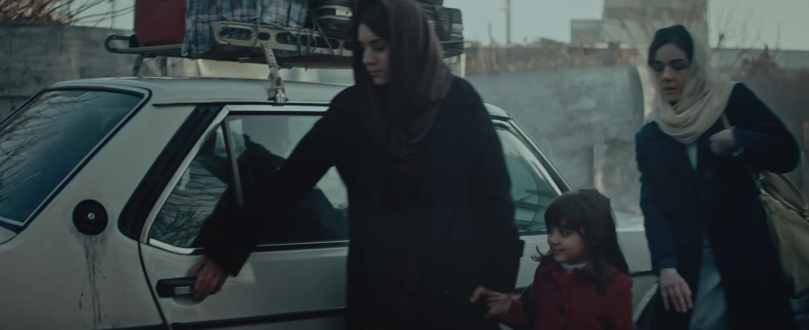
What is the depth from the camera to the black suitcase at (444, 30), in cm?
336.1
